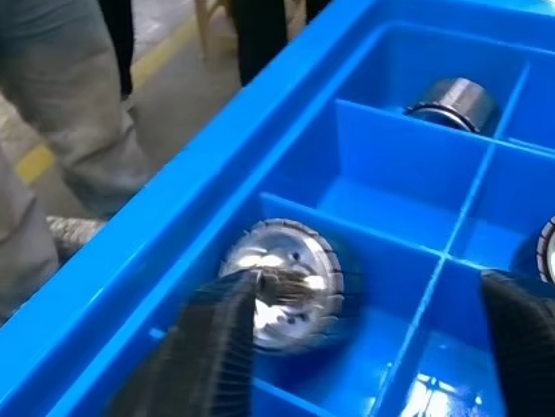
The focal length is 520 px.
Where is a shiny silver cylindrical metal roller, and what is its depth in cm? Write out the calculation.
Position in the image: (457, 104)
Opposite edges: (424, 93), (494, 112)
Span in the image = sqrt((494 - 424)^2 + (112 - 93)^2) = 73 px
Physical span: about 2.5 cm
Depth = focal length * physical span / span in the image = 520 * 2.5 / 73 = 17.8 cm
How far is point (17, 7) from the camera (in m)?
0.606
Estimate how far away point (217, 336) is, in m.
0.078
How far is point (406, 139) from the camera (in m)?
0.163
